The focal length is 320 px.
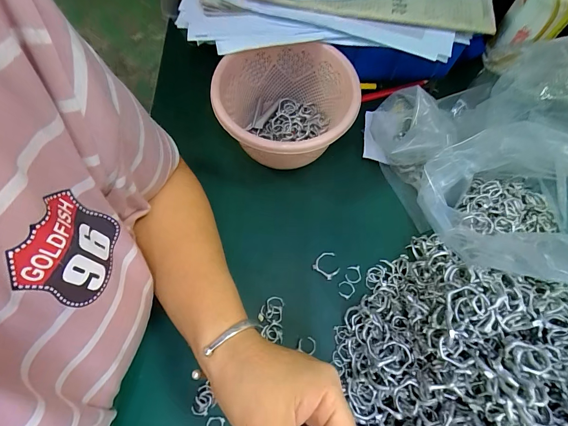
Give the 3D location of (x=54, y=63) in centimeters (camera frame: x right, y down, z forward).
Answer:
(-11.1, -7.2, 15.4)

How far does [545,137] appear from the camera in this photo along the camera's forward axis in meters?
0.252

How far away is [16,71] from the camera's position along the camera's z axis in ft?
0.466

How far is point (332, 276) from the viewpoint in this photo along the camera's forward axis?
33.7cm

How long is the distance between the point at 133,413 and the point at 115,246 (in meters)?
0.172

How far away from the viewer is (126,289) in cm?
23.0

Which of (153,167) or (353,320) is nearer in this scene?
(153,167)

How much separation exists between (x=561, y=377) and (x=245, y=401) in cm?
20.6

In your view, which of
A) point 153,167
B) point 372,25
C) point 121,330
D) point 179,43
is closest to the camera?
point 121,330

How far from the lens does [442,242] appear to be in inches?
11.93

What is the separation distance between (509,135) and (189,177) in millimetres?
279

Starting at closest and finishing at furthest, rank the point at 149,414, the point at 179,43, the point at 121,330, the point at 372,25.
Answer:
the point at 121,330, the point at 149,414, the point at 372,25, the point at 179,43

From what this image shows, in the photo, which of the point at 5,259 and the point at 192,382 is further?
the point at 192,382

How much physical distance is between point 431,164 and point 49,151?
292mm

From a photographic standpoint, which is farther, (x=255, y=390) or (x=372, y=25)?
(x=372, y=25)

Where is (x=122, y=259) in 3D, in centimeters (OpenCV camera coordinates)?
(-11.2, 3.2, 22.1)

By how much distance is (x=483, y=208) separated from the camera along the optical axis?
0.956 ft

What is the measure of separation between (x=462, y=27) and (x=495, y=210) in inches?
7.43

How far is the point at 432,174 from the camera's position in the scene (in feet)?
1.009

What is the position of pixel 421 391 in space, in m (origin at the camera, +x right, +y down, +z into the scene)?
(0.107, 0.139, 0.249)

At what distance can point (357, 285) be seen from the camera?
0.336 metres

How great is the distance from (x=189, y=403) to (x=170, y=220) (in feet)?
0.547

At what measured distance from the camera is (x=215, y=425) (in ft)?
0.932
